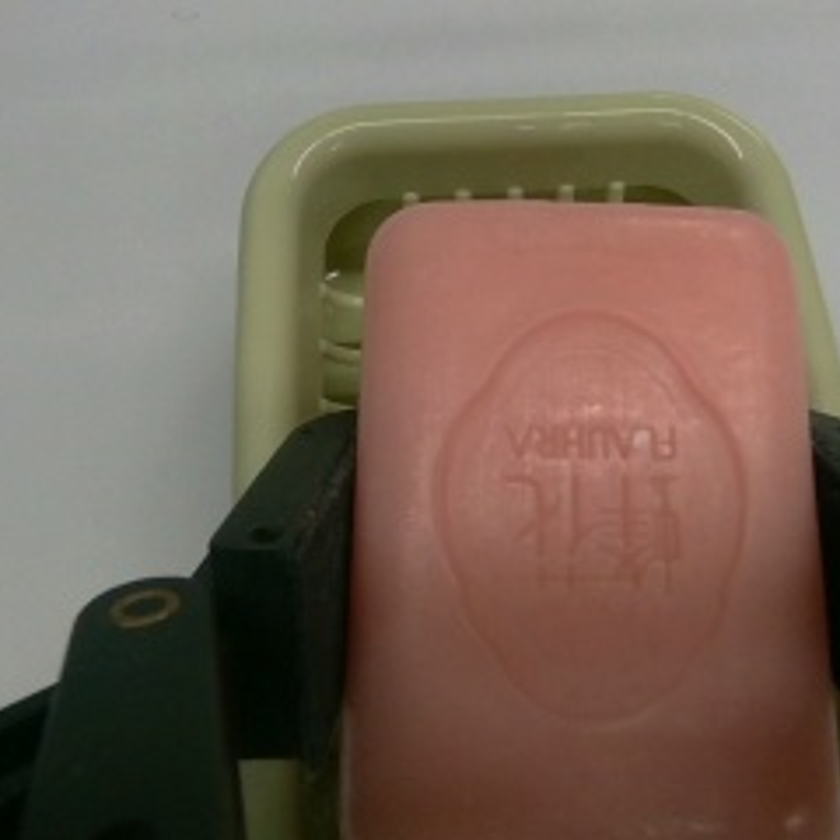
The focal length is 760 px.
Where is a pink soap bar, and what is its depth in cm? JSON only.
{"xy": [589, 698], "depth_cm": 7.4}
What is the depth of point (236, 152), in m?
0.153
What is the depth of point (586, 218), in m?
0.085
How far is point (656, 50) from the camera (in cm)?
16.5
